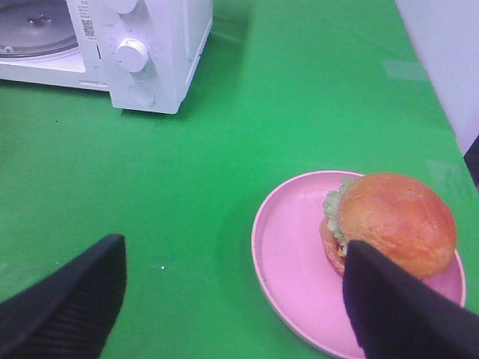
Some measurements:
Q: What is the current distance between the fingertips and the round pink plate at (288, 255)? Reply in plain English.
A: The gap from the gripper tips to the round pink plate is around 277 millimetres.
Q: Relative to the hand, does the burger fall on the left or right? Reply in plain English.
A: With the gripper as reference, the burger sits to the right.
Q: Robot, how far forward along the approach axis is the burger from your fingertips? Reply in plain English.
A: The axial distance from the jaws to the burger is 170 millimetres.
